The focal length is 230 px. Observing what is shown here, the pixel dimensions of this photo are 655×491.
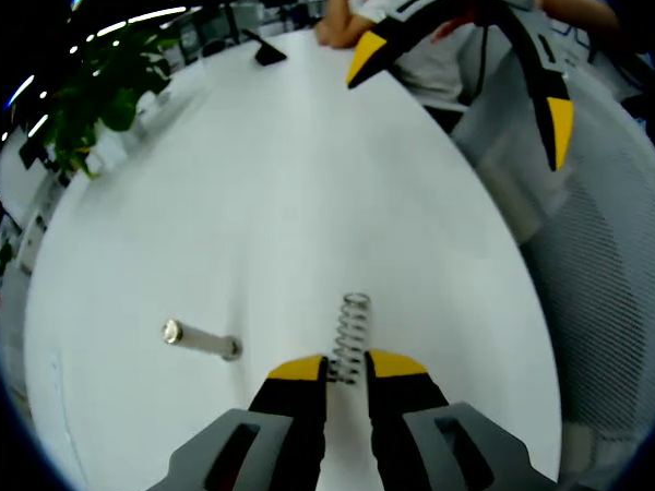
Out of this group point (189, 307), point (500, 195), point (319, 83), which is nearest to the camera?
point (189, 307)

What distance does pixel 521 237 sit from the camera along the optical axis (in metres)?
0.148

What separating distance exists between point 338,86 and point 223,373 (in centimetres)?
38.6

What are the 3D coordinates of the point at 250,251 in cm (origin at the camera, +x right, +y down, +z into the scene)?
(-5.6, 0.4, 16.4)

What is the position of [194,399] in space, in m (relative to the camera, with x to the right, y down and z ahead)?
(-0.091, 0.102, 0.111)

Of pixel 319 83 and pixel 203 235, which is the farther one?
pixel 319 83

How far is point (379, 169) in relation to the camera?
191mm

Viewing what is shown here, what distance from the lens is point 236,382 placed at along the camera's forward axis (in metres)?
0.117

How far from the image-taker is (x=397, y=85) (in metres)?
0.294

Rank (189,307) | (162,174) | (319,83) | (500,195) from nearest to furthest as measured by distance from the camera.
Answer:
(189,307) → (500,195) → (162,174) → (319,83)

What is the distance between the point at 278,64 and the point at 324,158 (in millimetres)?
453

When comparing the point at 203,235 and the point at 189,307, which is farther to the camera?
the point at 203,235

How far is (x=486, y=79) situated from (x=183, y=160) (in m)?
0.378

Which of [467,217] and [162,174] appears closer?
[467,217]

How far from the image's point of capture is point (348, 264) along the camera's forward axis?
149 millimetres

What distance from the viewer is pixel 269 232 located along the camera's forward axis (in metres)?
0.170

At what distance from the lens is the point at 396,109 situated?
248mm

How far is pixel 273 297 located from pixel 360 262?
0.200 feet

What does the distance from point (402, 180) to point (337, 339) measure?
5.31 inches

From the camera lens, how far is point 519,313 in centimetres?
11.3

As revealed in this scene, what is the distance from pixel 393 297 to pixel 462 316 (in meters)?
0.047

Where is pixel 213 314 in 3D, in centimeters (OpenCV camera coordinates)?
(-7.9, 4.7, 14.1)

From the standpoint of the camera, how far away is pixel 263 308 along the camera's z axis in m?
0.141
